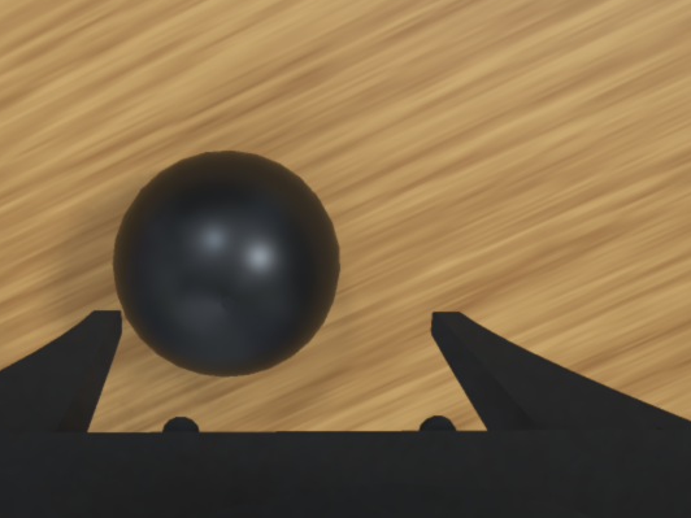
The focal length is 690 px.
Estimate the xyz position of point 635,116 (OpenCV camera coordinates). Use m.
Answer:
(0.098, -0.049, 0.245)

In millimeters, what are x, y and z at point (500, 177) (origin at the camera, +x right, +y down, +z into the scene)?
(53, -28, 244)

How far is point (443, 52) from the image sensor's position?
0.747 feet

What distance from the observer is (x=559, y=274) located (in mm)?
258

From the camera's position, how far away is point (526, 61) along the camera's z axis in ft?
0.77

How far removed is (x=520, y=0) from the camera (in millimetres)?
227

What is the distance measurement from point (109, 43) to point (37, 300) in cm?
9.1

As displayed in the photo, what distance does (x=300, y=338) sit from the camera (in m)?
0.19

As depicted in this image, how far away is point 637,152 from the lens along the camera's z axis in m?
0.25

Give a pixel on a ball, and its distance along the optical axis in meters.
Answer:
[226, 264], 0.169 meters

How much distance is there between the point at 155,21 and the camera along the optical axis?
0.687 feet

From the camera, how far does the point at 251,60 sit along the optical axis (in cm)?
21.8
